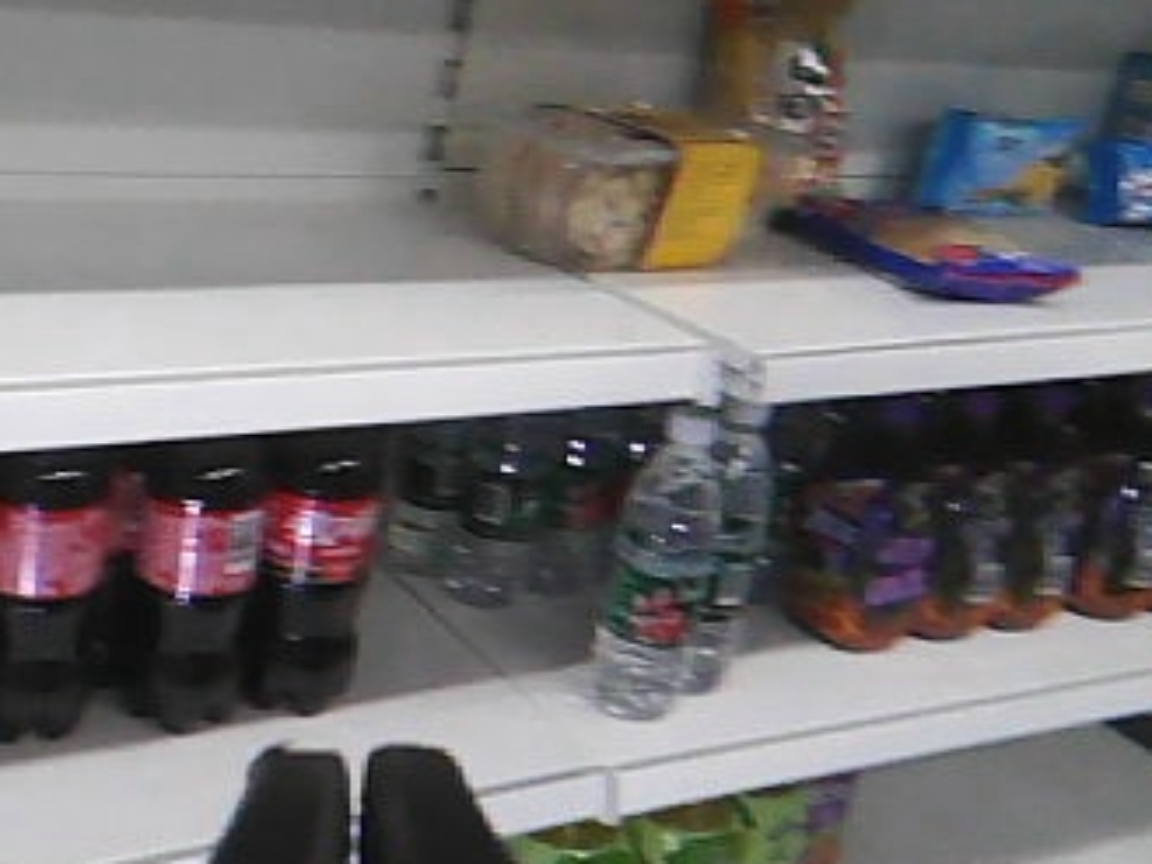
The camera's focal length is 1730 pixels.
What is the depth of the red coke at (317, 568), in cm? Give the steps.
Actual size: about 6.7 cm
Opposite edges: (264, 562), (365, 575)
Apparent size = sqrt((365 - 264)^2 + (575 - 562)^2) = 102 px
Depth = focal length * actual size / apparent size = 1730 * 6.7 / 102 = 113.6 cm
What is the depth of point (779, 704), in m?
1.265
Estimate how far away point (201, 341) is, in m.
0.927
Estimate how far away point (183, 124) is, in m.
1.190
